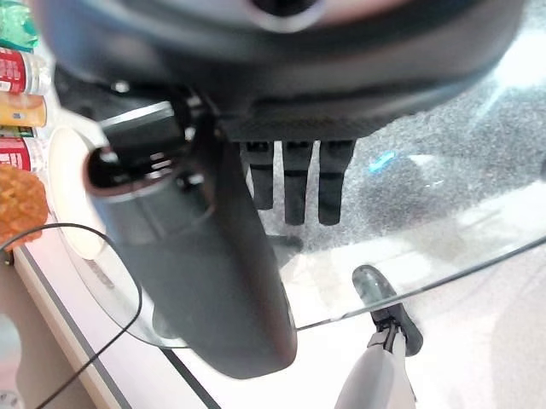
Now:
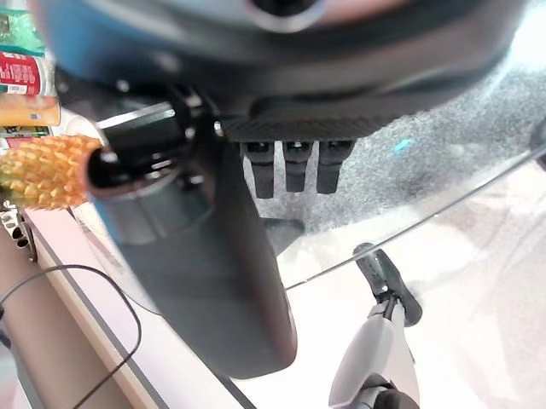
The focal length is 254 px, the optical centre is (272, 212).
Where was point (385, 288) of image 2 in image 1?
[385, 315]
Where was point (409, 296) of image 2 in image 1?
[409, 323]
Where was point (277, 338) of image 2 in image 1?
on the gripper
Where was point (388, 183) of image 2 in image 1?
[392, 205]
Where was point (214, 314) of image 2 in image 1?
on the gripper
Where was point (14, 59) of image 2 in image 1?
[0, 53]
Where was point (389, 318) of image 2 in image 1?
[390, 349]
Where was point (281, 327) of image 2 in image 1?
on the gripper
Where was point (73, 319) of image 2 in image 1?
[48, 330]
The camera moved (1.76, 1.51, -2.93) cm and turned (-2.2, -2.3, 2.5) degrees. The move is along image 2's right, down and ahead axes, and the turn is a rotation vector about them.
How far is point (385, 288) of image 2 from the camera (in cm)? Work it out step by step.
Match in image 1: (385, 315)
Lens distortion: small
Corrected for the turn = (385, 315) rotated by (2.2, 2.3, -2.5) degrees = (400, 300)
Parallax in x = 400 − 385 = 15 px
Pixels from centre = 400 − 272 = 128 px
Depth = (focal length × move right − pixels from centre × move ahead) ÷ parallax = (254 × 1.76 − 128 × (-2.93)) ÷ 15 = (447.04 − (-375.04)) ÷ 15 = 822.08 ÷ 15 = 54.8 cm
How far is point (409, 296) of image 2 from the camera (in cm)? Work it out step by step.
Match in image 1: (409, 323)
Lens distortion: small
Corrected for the turn = (409, 323) rotated by (2.2, 2.3, -2.5) degrees = (425, 308)
Parallax in x = 425 − 409 = 16 px
Pixels from centre = 425 − 272 = 153 px
Depth = (focal length × move right − pixels from centre × move ahead) ÷ parallax = (254 × 1.76 − 153 × (-2.93)) ÷ 16 = (447.04 − (-448.29)) ÷ 16 = 895.33 ÷ 16 = 56.0 cm
